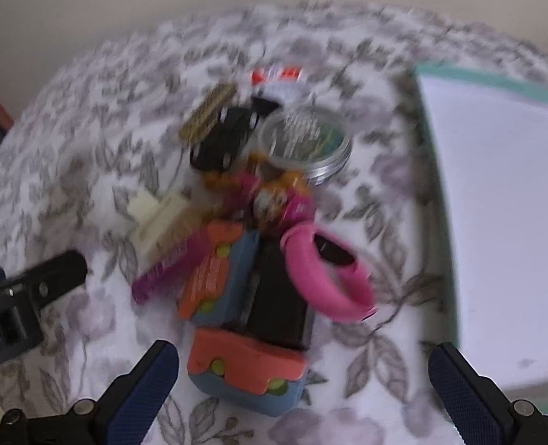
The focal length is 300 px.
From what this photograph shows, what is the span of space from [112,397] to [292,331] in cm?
9.3

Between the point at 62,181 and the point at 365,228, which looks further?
the point at 62,181

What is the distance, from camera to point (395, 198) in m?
0.205

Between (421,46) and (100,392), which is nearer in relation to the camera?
(100,392)

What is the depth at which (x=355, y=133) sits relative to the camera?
0.790ft

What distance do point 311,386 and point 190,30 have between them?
53.3 cm

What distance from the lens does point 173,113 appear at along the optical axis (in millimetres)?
309

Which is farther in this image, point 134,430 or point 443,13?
point 443,13

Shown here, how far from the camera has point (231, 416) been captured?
0.159 metres

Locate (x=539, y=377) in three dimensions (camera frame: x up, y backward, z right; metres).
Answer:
(-0.097, -0.119, 0.173)

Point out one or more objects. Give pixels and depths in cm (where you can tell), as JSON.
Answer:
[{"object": "round metal tin", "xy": [306, 140], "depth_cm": 21.2}, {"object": "pink rubber ring", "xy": [325, 275]}]

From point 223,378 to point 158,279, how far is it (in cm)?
8.1

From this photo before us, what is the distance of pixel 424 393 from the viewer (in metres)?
0.141

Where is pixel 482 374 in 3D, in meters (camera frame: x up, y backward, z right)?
(-0.090, -0.134, 0.126)

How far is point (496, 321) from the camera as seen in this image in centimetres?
14.6

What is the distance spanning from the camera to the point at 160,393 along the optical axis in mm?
86

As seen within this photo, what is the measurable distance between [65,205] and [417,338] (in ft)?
1.189

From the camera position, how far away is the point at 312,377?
6.34 inches
